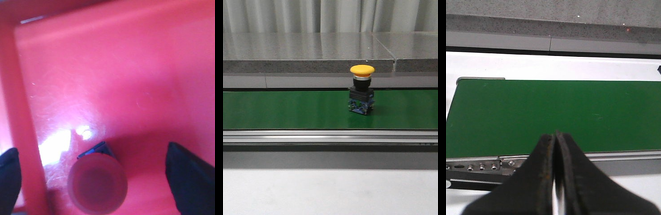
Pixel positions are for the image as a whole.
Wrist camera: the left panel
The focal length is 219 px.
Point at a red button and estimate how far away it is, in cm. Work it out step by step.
Position in the image: (97, 184)
Opposite edges: (71, 198), (122, 167)
Apparent size = √((122 − 71)² + (198 − 167)²) = 60 px
True size ≈ 3.7 cm
Distance from the camera = focal length × true size / apparent size = 219 × 3.7 / 60 = 13.5 cm
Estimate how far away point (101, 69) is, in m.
0.22
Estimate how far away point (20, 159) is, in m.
0.20
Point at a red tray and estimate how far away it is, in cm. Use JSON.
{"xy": [128, 81], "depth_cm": 21.4}
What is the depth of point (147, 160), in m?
0.21
